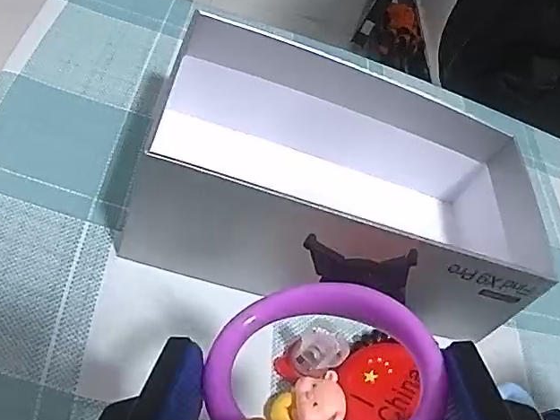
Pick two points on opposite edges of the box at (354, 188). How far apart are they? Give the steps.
Physical span: about 20.1 cm
Opposite edges: (150, 131), (549, 244)
Span in pixels = sqrt((549 - 150)^2 + (244 - 131)^2) = 415 px
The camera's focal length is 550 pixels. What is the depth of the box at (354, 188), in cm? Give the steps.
Distance = focal length * physical span / span in pixels = 550 * 20.1 / 415 = 26.6 cm
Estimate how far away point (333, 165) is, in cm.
30.1
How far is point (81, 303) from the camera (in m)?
0.197
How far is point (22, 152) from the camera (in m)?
0.220
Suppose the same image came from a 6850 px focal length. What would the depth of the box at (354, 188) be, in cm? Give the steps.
Distance = focal length * physical span / span in pixels = 6850 * 20.1 / 415 = 331.8 cm
